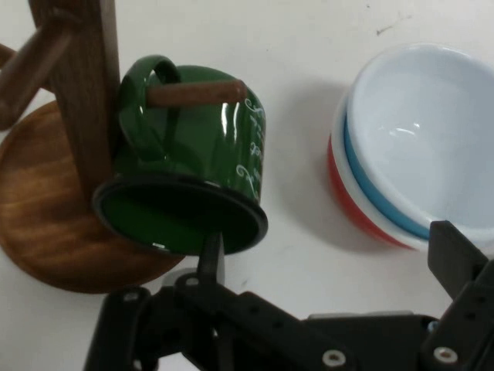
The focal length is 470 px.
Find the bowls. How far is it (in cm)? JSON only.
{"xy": [387, 202], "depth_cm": 29.0}
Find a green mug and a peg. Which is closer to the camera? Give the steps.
Green mug: at (217, 144), depth ~ 22.1 cm
Peg: at (196, 93), depth ~ 19.5 cm
Comparison: 19.5 < 22.1
Answer: peg
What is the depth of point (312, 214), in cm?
36.6
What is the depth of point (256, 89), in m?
0.395
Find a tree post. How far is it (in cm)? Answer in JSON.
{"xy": [82, 85], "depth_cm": 18.6}
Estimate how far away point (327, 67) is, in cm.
42.3
